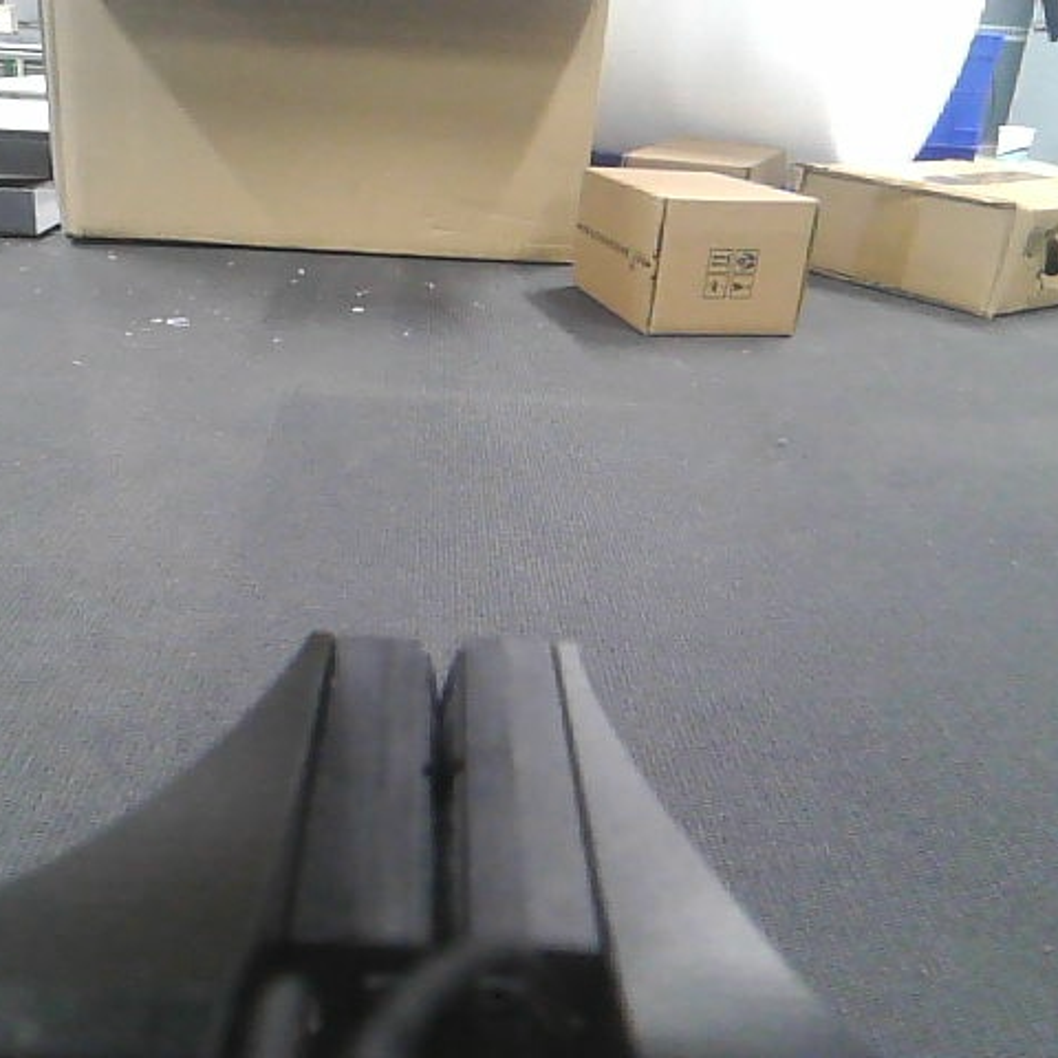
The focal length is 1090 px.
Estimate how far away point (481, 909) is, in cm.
7.8
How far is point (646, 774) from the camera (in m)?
0.318
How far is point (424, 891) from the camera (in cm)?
8.1
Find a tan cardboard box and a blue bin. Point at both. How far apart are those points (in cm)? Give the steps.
Tan cardboard box: at (378, 126), depth ≈ 88.5 cm
Blue bin: at (955, 137), depth ≈ 149.4 cm
Offset in the image plane ≈ 78.6 cm
Depth offset = 149.4 − 88.5 = 60.9 cm
Straight-line distance = √(offset in the image plane² + depth offset²) = √(78.6² + 60.9²) = 99.4 cm
